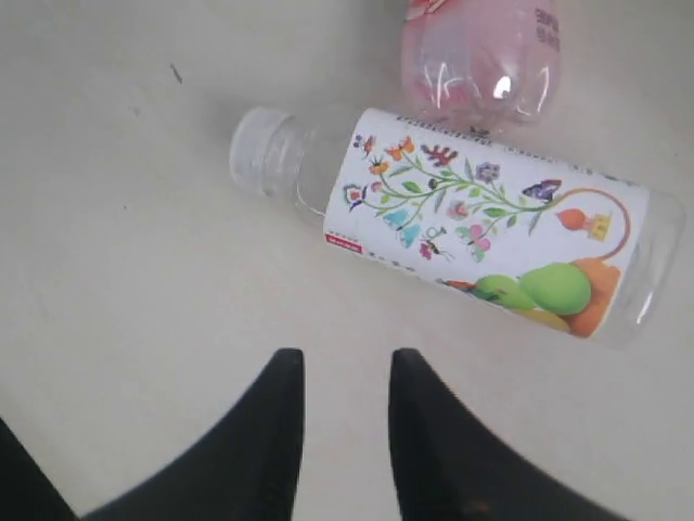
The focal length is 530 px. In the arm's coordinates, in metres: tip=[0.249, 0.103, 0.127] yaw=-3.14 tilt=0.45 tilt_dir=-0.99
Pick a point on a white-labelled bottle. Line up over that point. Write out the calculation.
White-labelled bottle: pixel (287, 156)
Going straight down, the gripper lands at: (418, 314)
Error right in the picture ≈ -0.056 m
Error up in the picture ≈ 0.072 m
Picture right, in the arm's axes = (cos(yaw), sin(yaw)) = (cos(-3.14), sin(-3.14)) = (-1.000, -0.002)
Picture up, in the arm's axes = (-sin(yaw), cos(yaw)) = (0.002, -1.000)
Move = error right × picture right + error up × picture up = -0.056 × (-1.000, -0.002) + 0.072 × (0.002, -1.000) = (0.056, -0.072) m
Goal = tip + move = (0.249, 0.103) + (0.056, -0.072) = (0.305, 0.031) m
Length of the move = √(0.056² + (-0.072)²) = 0.091 m
Lined up before the move (within 0.02 m)? 0.091 ≥ 0.02, so no
